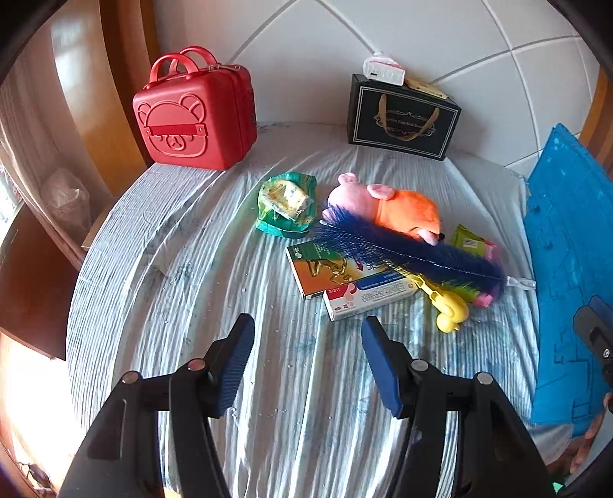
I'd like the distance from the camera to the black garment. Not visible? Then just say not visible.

not visible

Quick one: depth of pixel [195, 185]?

46.3 cm

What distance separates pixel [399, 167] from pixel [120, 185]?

99.1 cm

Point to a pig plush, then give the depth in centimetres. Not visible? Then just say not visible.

[398, 207], 30.4 cm

